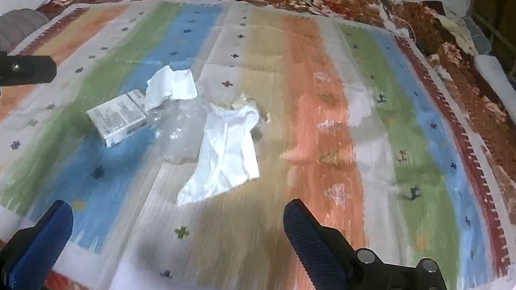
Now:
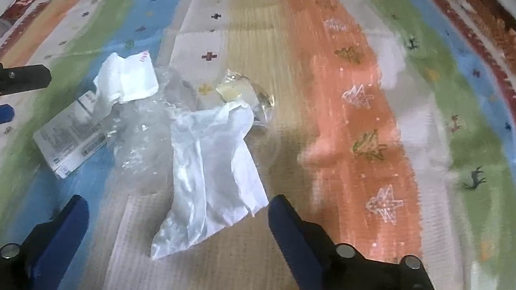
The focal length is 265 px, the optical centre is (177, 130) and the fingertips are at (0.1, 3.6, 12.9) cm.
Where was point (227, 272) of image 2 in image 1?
[228, 217]
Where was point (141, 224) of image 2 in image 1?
[170, 181]
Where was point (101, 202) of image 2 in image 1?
[139, 166]
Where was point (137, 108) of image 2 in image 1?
[179, 105]
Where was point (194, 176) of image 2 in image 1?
[216, 151]
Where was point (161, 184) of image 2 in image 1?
[189, 156]
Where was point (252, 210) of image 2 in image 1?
[250, 178]
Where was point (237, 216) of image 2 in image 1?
[239, 181]
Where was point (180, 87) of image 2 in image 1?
[210, 97]
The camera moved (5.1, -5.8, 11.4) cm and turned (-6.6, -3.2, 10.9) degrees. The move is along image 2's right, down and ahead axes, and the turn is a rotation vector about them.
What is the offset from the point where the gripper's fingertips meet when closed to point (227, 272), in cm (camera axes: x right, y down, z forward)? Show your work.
Same point in image 1: (228, 217)
Lens distortion: too large to triangulate
Depth ~ 18.4 cm
Right of the camera ~ 3.9 cm
Down from the camera ~ 11.2 cm
Offset = (right, down, depth) - fingertips = (3.9, 11.2, 18.4) - (0.1, 3.6, 12.9) = (3.8, 7.6, 5.5) cm
Between the fingers? no
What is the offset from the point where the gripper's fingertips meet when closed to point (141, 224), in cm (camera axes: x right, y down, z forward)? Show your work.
Same point in image 1: (170, 181)
Lens distortion: small
With the camera's turn undone = (170, 181) rotated by (6.6, 3.2, -10.9) degrees = (191, 149)
Shift in y = 149 - 224 = -75 px
Pixels from centre = 149 - 130 = 19 px
Depth = (focal length * move down - pixels from centre * move ahead) / shift = (265 * (-5.8) - 19 * 11.4) / (-75) = (-1537 - 216.6) / (-75) = -1753.6 / (-75) = 23.4 cm
Right of the camera ~ -3.4 cm
Down from the camera ~ 8.8 cm
Offset = (right, down, depth) - fingertips = (-3.4, 8.8, 23.4) - (0.1, 3.6, 12.9) = (-3.5, 5.2, 10.5) cm
Between the fingers? no
